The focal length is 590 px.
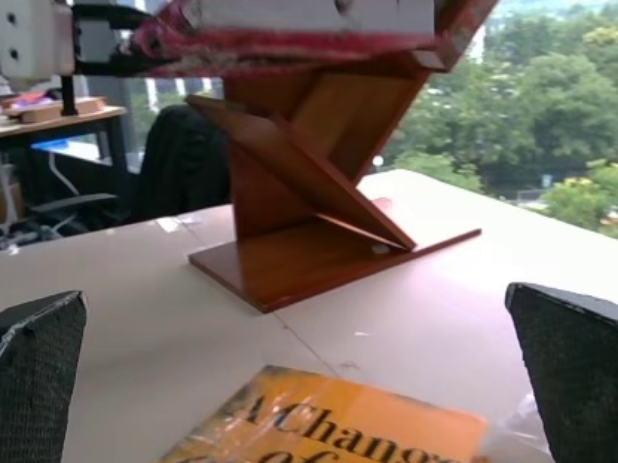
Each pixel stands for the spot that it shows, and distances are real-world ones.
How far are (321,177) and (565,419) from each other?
1.621ft

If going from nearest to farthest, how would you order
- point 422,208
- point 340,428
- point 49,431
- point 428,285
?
point 49,431, point 340,428, point 428,285, point 422,208

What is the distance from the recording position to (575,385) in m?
0.085

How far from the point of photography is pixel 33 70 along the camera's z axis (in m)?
0.326

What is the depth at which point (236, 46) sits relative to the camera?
1.173ft

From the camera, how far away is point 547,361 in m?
0.092

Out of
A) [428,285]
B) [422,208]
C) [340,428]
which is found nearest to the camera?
[340,428]

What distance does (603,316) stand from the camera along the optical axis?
0.264 feet

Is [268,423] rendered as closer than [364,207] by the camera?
Yes

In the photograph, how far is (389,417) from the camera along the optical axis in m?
0.342

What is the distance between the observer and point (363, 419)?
1.120 ft

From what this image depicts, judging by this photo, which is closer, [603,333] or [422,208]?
[603,333]

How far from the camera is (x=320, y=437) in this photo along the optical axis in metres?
0.329

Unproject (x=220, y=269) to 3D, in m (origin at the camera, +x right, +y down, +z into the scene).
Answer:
(-0.094, 0.041, 0.617)

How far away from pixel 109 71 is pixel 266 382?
0.231 m

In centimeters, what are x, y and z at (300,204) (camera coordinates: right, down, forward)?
(-1.1, -3.3, 72.8)

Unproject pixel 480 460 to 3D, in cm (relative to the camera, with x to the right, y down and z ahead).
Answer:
(9.3, 12.6, 33.0)

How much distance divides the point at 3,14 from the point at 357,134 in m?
0.378

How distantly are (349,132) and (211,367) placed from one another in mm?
301

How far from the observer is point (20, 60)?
326 mm

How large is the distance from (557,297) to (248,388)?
0.316 m

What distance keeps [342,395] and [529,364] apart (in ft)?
0.912

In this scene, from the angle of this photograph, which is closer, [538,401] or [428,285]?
[538,401]
